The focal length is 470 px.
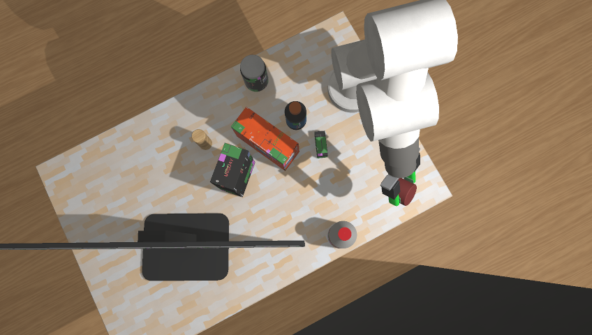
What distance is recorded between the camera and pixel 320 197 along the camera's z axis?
122.8 cm

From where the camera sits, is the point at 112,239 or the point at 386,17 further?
the point at 112,239

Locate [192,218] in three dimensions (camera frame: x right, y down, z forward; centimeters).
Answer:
(-26.8, 13.3, 121.6)

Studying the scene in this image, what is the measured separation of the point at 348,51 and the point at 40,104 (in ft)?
5.899

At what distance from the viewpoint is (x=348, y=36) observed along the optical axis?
4.273ft

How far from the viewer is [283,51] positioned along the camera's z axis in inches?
51.15

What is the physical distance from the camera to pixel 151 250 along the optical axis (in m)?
1.204

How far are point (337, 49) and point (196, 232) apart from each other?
0.576m

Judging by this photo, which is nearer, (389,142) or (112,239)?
(389,142)

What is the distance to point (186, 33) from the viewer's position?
2294 mm

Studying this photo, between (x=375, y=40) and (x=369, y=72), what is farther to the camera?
(x=369, y=72)

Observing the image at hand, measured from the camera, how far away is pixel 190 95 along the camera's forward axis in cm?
128.3

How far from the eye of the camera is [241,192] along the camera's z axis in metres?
1.196

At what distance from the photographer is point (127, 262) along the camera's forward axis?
3.970ft

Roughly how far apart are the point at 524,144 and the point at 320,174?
1.358 metres

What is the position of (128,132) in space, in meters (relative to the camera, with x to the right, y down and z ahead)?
(-0.453, -0.095, 1.270)

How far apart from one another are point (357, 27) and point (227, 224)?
1430 mm
